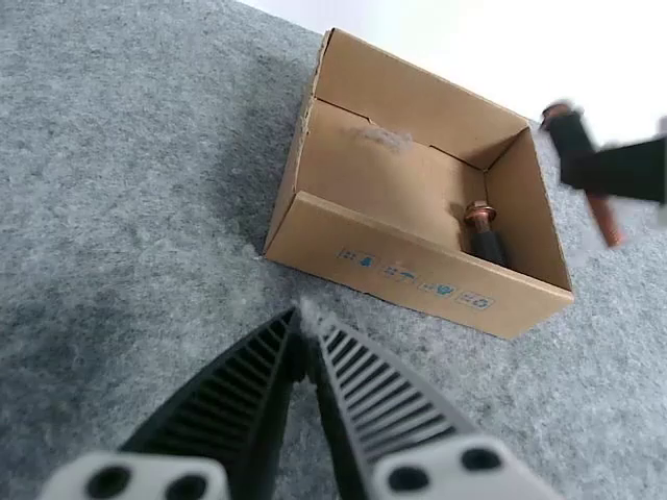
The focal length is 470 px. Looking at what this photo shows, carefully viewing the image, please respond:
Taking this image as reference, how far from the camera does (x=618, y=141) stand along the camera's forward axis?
467 mm

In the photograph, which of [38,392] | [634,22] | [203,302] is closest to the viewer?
[38,392]

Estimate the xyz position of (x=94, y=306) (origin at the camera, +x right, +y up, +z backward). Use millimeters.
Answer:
(-96, -23, -190)

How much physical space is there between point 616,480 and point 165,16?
0.39 metres

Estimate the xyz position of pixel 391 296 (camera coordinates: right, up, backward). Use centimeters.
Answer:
(3.0, -2.4, -24.1)

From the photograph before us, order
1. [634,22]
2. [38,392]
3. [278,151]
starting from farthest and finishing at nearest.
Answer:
[634,22] → [278,151] → [38,392]

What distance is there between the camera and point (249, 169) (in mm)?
268

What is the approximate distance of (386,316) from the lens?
24.4cm

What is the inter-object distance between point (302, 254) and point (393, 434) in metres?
0.15

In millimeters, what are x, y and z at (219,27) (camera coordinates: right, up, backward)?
(-81, 158, -336)

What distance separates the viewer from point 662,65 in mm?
403

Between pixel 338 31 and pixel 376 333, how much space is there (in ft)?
0.60

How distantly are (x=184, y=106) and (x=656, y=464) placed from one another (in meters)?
0.33

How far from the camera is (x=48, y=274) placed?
0.625ft

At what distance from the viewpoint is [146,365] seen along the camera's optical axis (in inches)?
7.32

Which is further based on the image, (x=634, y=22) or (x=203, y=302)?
(x=634, y=22)

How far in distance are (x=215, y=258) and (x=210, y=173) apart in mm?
56

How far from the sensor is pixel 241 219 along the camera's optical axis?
244 mm

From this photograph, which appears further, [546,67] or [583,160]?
[546,67]

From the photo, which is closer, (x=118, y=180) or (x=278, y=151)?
(x=118, y=180)

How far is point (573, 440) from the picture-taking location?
0.796 ft

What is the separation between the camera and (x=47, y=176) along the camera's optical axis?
21.7cm

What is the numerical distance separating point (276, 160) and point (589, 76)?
30.8 centimetres
